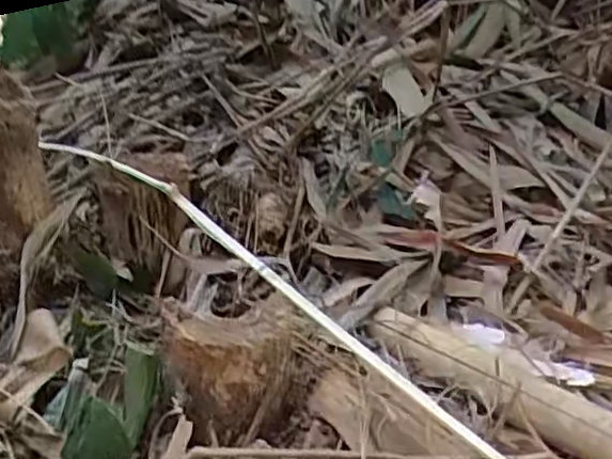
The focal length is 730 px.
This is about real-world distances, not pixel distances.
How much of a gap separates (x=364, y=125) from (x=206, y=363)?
21.46 inches

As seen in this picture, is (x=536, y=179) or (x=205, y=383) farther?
(x=536, y=179)

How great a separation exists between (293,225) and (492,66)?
0.423 metres

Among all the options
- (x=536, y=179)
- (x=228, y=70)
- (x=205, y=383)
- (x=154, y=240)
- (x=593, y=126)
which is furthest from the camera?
(x=228, y=70)

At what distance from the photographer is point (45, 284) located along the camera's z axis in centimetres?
81.1

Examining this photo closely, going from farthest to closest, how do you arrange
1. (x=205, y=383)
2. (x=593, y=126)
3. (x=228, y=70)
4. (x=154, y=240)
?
(x=228, y=70), (x=593, y=126), (x=154, y=240), (x=205, y=383)

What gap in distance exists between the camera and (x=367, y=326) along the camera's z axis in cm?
78.0

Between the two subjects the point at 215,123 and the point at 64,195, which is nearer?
the point at 64,195

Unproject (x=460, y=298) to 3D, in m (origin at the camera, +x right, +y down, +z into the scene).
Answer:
(0.174, 0.077, 0.814)

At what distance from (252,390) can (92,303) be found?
29.1 centimetres

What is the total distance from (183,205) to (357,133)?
348 millimetres

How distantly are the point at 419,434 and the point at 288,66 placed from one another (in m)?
0.786

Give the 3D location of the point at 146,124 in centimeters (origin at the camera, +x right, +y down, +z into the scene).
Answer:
(-21.0, -13.9, 95.9)

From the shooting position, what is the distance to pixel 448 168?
38.82 inches

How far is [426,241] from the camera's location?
2.860 feet

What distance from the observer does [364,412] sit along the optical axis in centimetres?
63.4

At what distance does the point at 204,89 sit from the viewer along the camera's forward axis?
3.723 ft

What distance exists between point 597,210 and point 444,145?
0.220 m

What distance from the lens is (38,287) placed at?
0.806m

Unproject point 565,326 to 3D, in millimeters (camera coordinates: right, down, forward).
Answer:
(273, 102, 763)

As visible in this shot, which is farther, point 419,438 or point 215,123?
point 215,123

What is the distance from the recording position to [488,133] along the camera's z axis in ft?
3.365

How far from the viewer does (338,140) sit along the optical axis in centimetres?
102.5
